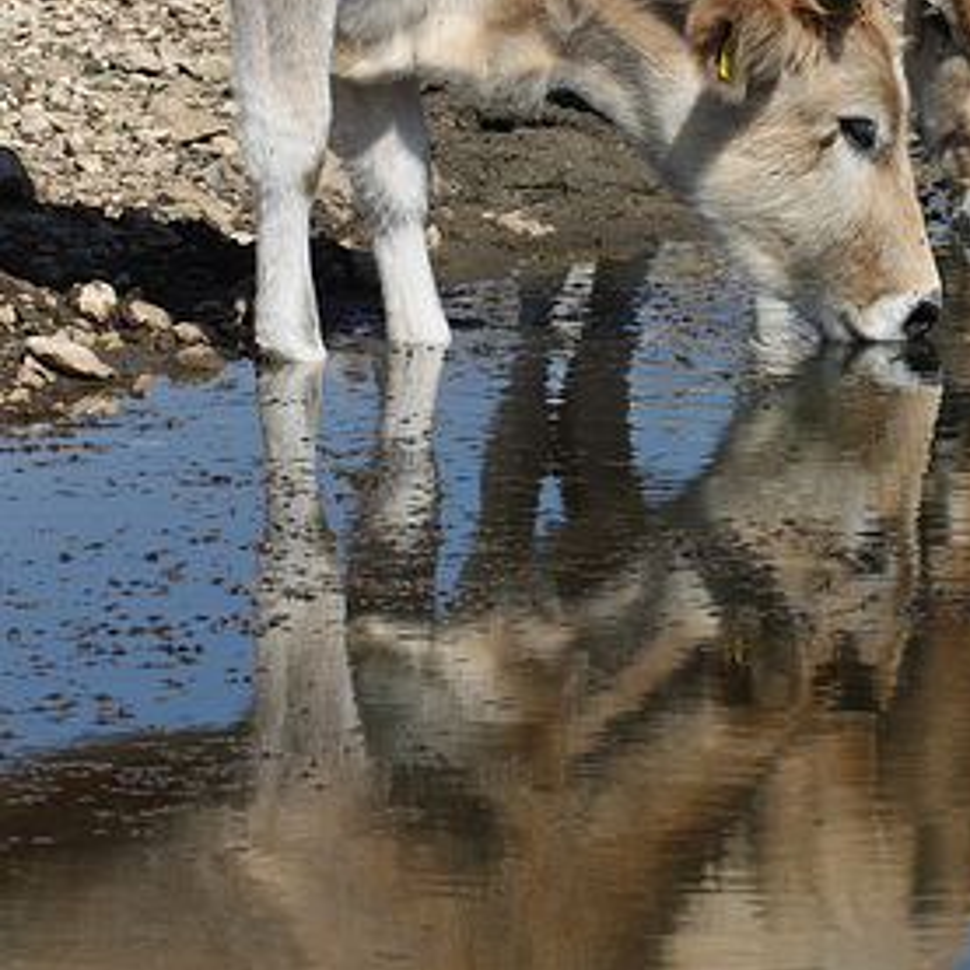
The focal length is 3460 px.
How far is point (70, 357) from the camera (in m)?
9.109
